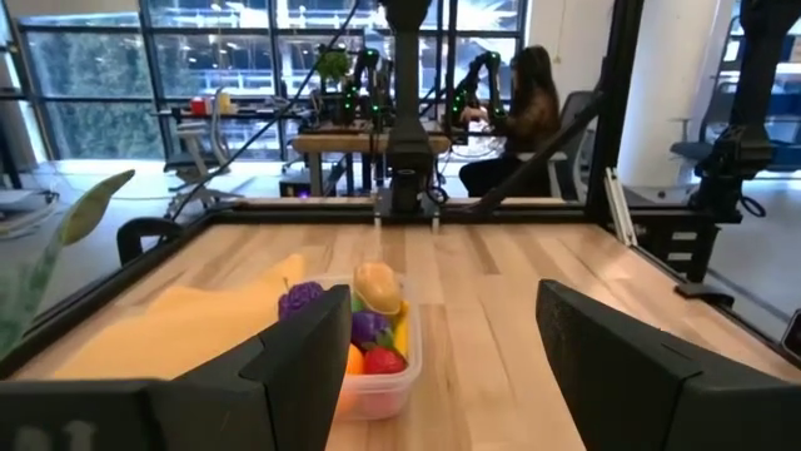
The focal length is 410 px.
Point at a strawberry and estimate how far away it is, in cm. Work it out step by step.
Position in the image: (384, 362)
Edge pixels: (364, 360), (404, 360)
Size in the image = 404 − 364 = 40 px
Real size ≈ 3.2 cm
Distance = focal length × real size / size in the image = 410 × 3.2 / 40 = 32.8 cm
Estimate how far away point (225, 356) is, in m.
0.066
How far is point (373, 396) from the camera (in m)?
0.295
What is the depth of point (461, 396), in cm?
34.2
